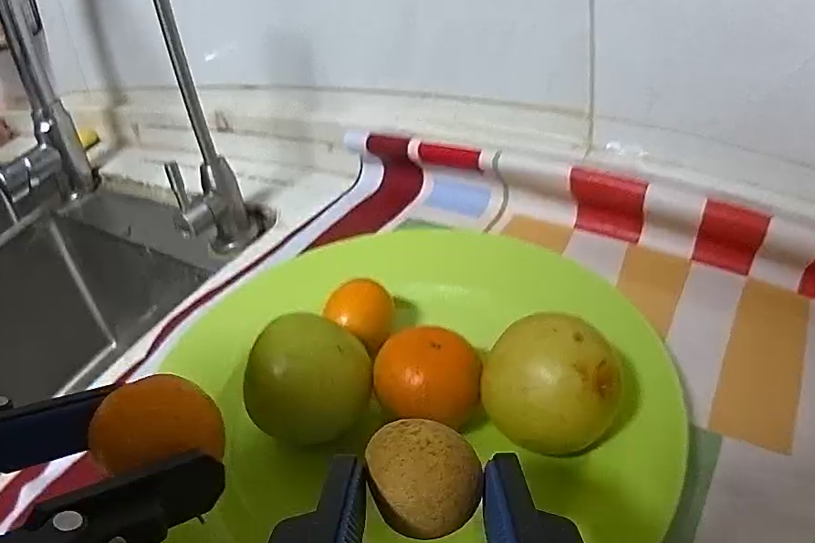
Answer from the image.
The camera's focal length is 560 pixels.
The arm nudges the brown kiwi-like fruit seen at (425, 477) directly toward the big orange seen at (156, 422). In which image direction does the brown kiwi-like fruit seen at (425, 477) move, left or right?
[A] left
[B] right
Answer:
A
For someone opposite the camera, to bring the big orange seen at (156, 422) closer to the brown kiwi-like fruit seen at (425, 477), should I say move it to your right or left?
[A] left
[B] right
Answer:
A
